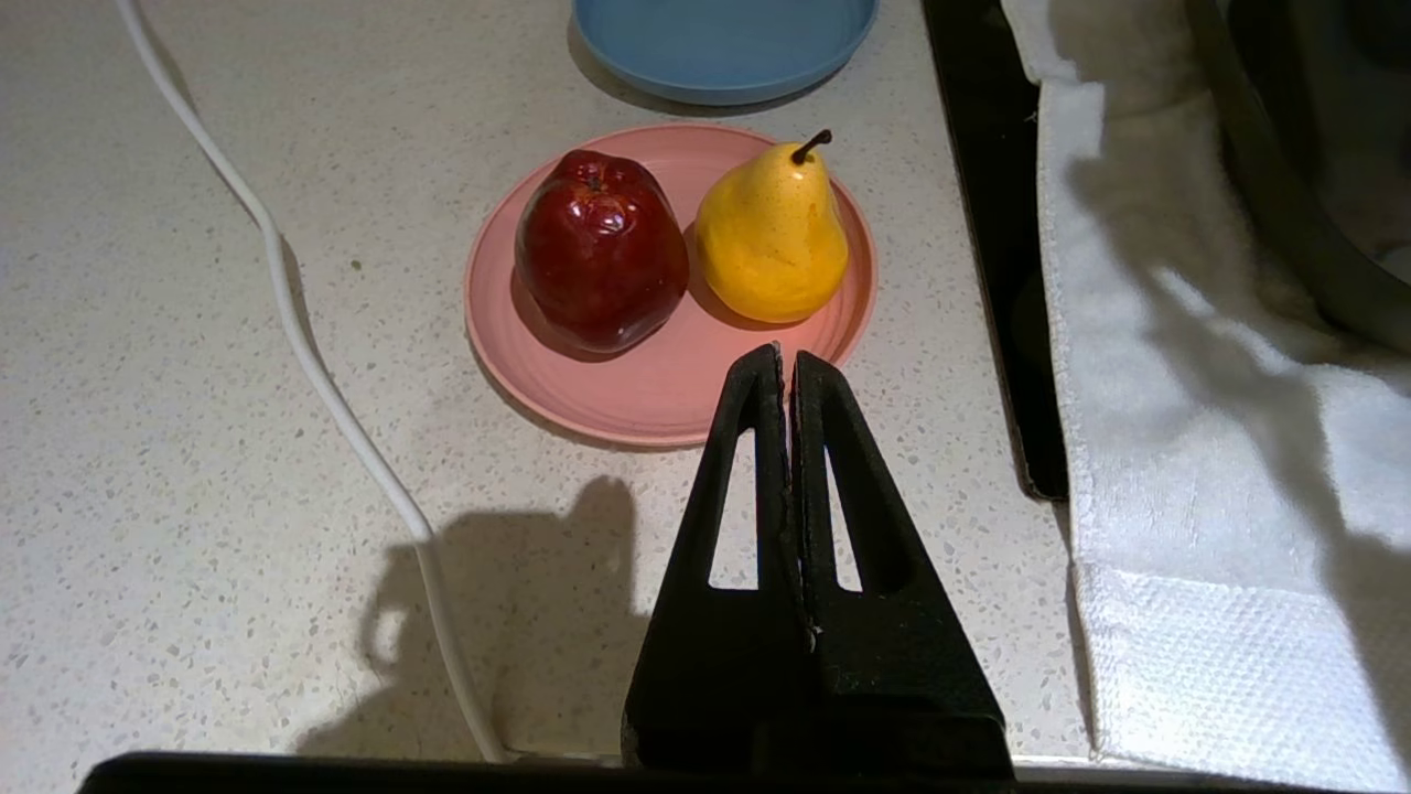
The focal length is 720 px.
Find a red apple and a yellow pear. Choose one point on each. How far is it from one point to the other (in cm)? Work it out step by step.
Red apple: at (600, 246), depth ≈ 28.1 cm
Yellow pear: at (772, 240), depth ≈ 31.4 cm
Difference in the image plane ≈ 7.1 cm
Depth difference = 31.4 - 28.1 = 3.3 cm
Straight-line distance = √(difference in the image plane² + depth difference²) = √(7.1² + 3.3²) = 7.8 cm
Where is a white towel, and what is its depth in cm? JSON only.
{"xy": [1237, 411], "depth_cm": 30.3}
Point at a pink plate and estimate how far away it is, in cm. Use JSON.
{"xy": [634, 398], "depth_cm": 33.0}
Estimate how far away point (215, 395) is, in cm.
34.3
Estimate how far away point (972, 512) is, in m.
0.30
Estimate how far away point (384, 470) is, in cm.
31.8
